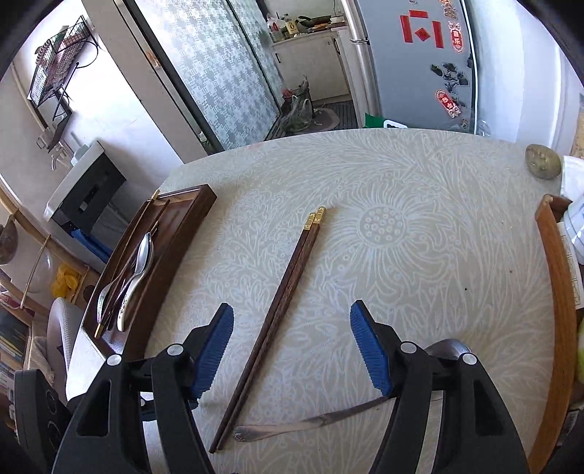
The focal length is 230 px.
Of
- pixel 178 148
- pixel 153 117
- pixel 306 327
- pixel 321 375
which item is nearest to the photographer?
pixel 321 375

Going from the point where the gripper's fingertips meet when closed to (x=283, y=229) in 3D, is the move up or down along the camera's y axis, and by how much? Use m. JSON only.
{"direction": "up", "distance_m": 0.053}

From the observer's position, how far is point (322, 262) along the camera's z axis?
19.7cm

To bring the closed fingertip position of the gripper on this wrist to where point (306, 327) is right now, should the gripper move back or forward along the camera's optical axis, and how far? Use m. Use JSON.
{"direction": "forward", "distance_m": 0.038}

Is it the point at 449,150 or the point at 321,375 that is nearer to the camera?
the point at 321,375

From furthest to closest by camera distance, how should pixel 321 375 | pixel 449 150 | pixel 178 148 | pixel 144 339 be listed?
1. pixel 178 148
2. pixel 449 150
3. pixel 144 339
4. pixel 321 375

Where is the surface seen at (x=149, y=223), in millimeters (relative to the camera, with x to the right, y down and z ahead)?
(-252, -40, 340)

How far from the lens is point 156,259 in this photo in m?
0.277

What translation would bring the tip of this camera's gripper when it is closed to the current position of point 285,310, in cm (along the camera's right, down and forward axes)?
(-0.6, 1.7, 5.2)

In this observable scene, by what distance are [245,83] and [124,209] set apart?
1.076 m

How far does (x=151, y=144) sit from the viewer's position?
63.6 centimetres

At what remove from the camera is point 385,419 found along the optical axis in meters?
0.107

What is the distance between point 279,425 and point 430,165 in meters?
0.305

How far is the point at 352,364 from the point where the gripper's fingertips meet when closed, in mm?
65

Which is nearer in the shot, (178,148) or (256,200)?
(256,200)

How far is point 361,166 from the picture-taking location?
0.834 ft

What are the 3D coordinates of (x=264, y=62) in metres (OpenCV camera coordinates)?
(-0.215, -1.446, 1.321)

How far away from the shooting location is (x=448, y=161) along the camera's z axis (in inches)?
8.42

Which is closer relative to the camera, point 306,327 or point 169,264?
point 306,327

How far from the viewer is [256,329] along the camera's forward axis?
0.180 meters

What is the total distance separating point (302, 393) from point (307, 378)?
0.041 feet

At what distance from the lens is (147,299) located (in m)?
0.214

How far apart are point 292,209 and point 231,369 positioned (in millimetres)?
175

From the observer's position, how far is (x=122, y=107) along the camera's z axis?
0.492m

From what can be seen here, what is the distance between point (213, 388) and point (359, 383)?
12.2 centimetres

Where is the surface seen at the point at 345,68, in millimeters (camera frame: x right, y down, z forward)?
(307, -1001, 940)

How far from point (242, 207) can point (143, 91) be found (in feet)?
2.152
